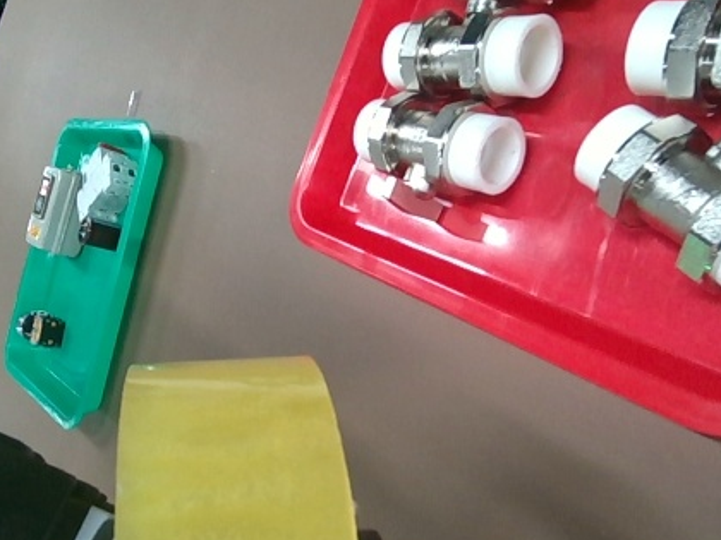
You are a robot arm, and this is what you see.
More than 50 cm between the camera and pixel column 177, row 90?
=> Yep.
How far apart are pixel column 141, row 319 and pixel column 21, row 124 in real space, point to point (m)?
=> 0.571 m.
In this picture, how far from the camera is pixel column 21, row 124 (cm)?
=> 102.4 cm.
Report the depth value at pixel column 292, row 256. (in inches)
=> 20.0 in.
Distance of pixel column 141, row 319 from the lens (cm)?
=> 64.6 cm.
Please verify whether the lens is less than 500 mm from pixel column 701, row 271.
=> Yep.
